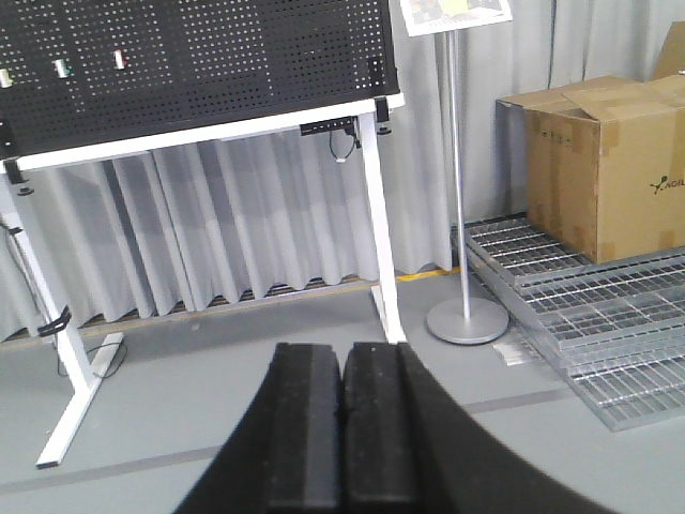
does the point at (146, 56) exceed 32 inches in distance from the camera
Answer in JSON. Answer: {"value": true}
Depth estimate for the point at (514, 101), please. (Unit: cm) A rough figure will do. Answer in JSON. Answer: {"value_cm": 203}
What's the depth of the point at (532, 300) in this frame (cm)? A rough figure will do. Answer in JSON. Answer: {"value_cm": 164}
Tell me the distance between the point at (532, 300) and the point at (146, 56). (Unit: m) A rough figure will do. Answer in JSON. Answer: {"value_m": 1.26}
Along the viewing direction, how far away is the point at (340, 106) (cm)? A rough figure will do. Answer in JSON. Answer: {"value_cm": 125}
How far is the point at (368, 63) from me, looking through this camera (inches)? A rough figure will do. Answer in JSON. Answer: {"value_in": 49}
